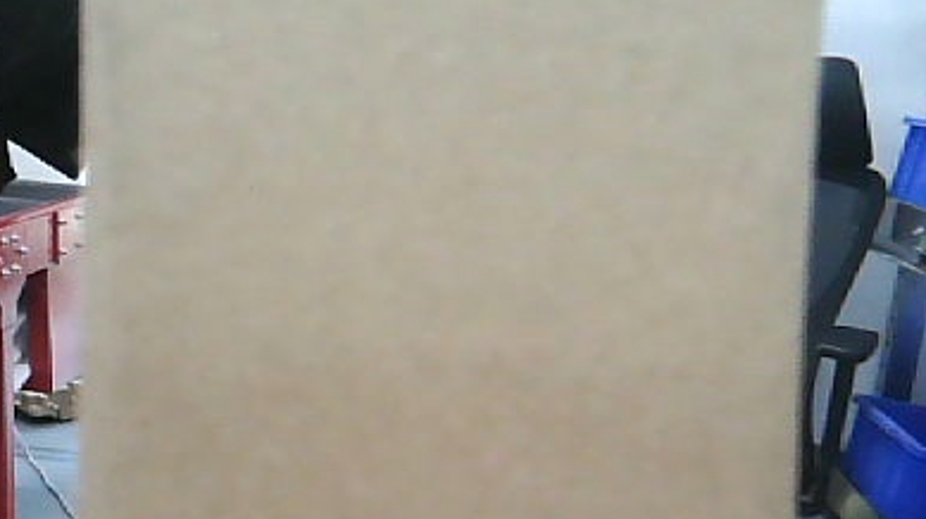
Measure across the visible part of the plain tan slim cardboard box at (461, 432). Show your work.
Actual span: about 4.7 cm
Edge pixels: (89, 425), (794, 440)
Span in pixels = sqrt((794 - 89)^2 + (440 - 425)^2) = 705 px
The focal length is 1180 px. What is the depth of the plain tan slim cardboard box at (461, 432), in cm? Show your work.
Distance from the camera = focal length * actual span / span in pixels = 1180 * 4.7 / 705 = 7.9 cm
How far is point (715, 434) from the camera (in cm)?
7.8
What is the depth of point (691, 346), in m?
0.079
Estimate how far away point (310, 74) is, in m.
0.080
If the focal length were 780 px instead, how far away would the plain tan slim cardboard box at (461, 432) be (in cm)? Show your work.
Distance from the camera = focal length * actual span / span in pixels = 780 * 4.7 / 705 = 5.2 cm
